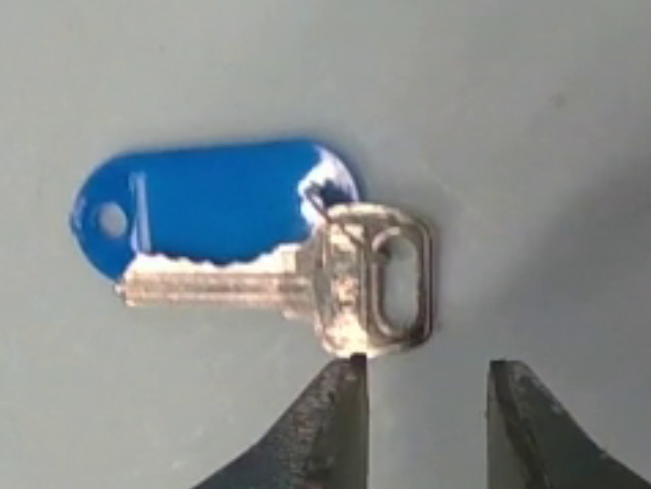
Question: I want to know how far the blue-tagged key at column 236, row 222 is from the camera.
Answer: 17.7 centimeters

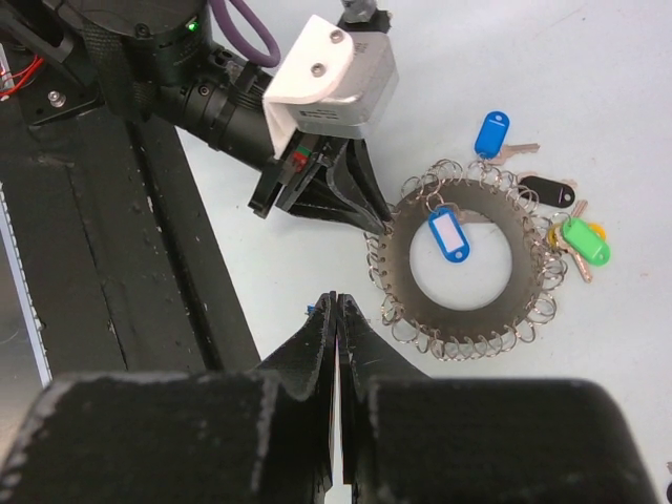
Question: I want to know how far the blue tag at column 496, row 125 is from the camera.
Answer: 35.4 centimeters

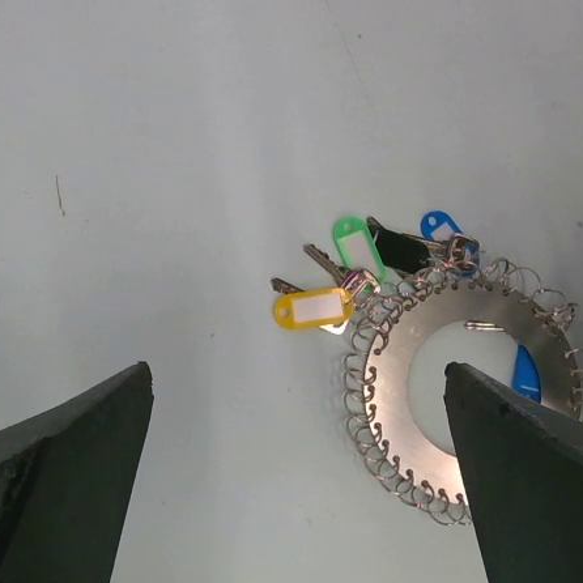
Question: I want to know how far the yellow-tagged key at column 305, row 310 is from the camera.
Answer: 31.6 centimeters

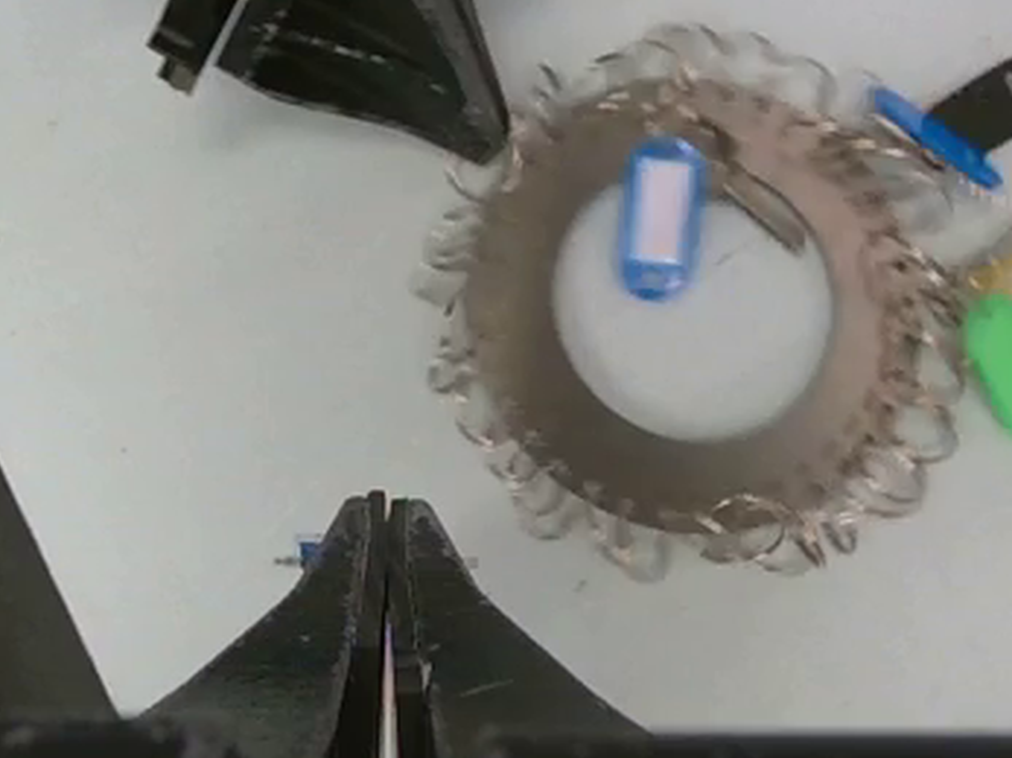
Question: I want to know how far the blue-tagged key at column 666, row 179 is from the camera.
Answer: 34.4 centimeters

